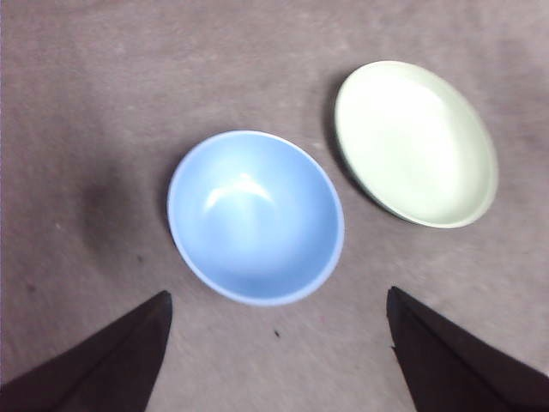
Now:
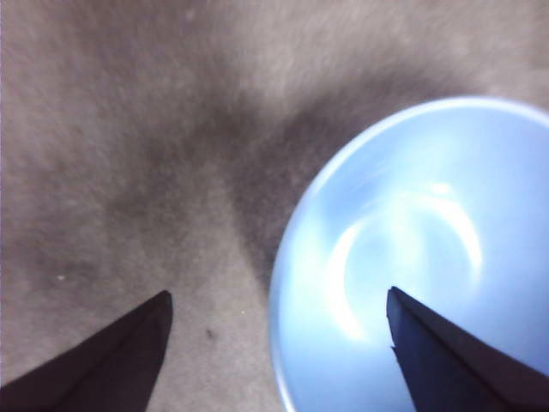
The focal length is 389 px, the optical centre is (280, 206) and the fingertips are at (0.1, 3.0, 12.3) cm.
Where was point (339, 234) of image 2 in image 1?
[202, 201]
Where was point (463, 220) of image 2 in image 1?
[264, 195]
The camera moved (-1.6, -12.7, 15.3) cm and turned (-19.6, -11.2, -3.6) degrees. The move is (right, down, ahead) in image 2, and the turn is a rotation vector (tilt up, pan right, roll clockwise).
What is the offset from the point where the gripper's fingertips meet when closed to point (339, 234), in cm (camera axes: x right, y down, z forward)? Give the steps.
Same point in image 1: (202, 201)
Lens distortion: small
With the camera's turn undone = (202, 201) rotated by (19.6, 11.2, 3.6) degrees = (282, 60)
Shift in y = 60 − 234 = -174 px
Pixels from centre = 60 − 206 = -146 px
Depth = (focal length × move down − pixels from centre × move ahead) ÷ shift = (389 × (-12.7) − (-146) × 15.3) ÷ (-174) = (-4940.3 − (-2233.8)) ÷ (-174) = -2706.5 ÷ (-174) = 15.6 cm
Right of the camera = (x − centre x) × depth ÷ focal length = (339 − 280) × 15.6 ÷ 389 = 2.4 cm
Down from the camera = (y − centre y) × depth ÷ focal length = (234 − 206) × 15.6 ÷ 389 = 1.1 cm
From the fingertips = (right, down, depth) − fingertips = (2.4, 1.1, 15.6) − (0.1, 3.0, 12.3) = (2.3, -1.9, 3.3) cm
If I closed now, would that point be between the fingertips? no
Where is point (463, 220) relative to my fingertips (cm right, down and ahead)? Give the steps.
Same point in image 1: (264, 195)
Lens distortion: small
With the camera's turn undone = (264, 195) rotated by (19.6, 11.2, 3.6) degrees = (348, 55)
Shift in y = 55 − 220 = -165 px
Pixels from centre = 55 − 206 = -151 px
Depth = (focal length × move down − pixels from centre × move ahead) ÷ shift = (389 × (-12.7) − (-151) × 15.3) ÷ (-165) = (-4940.3 − (-2310.3)) ÷ (-165) = -2630 ÷ (-165) = 15.9 cm
Right of the camera = (x − centre x) × depth ÷ focal length = (463 − 280) × 15.9 ÷ 389 = 7.5 cm
Down from the camera = (y − centre y) × depth ÷ focal length = (220 − 206) × 15.9 ÷ 389 = 0.6 cm
From the fingertips = (right, down, depth) − fingertips = (7.5, 0.6, 15.9) − (0.1, 3.0, 12.3) = (7.4, -2.4, 3.6) cm
If I closed now, would that point be between the fingertips? no
